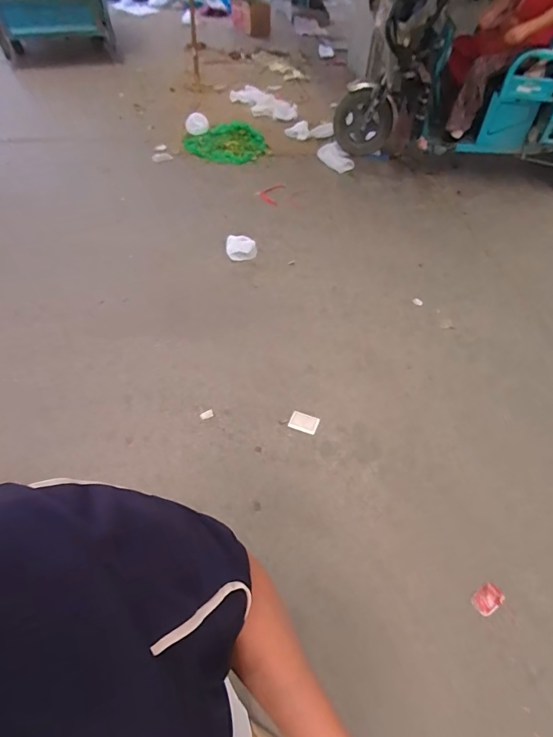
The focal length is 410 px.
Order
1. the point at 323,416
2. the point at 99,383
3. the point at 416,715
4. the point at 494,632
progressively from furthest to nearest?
the point at 99,383, the point at 323,416, the point at 494,632, the point at 416,715

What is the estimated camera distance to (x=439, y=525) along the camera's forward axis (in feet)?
4.470

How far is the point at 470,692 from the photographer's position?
1.029 metres

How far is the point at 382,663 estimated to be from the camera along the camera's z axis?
3.535 feet

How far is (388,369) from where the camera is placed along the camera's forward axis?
1.909 meters

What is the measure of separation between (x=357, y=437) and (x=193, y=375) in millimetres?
776

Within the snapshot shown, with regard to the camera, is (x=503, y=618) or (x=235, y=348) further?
(x=235, y=348)

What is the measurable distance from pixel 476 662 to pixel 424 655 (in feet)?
0.526

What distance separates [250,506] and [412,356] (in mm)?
1063

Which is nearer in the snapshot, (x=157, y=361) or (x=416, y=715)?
(x=416, y=715)

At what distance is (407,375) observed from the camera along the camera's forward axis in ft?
6.149

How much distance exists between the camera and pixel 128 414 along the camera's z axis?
6.014 ft

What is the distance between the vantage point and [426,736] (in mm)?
963

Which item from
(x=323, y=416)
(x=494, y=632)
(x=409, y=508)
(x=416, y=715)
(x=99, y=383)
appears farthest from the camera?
(x=99, y=383)

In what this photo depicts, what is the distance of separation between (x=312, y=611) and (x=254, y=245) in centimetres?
190.6

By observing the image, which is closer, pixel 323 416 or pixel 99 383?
pixel 323 416

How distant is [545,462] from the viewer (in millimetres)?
1576

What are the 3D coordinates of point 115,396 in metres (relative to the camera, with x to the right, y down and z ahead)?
(-0.712, 0.140, 1.865)

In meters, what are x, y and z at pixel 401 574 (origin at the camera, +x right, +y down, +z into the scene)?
(0.406, 0.672, 1.227)

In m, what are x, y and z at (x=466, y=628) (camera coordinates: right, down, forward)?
(0.594, 0.814, 1.143)

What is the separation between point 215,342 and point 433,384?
3.391 feet

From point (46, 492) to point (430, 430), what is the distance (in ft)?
5.467

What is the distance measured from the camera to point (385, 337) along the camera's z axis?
2062mm
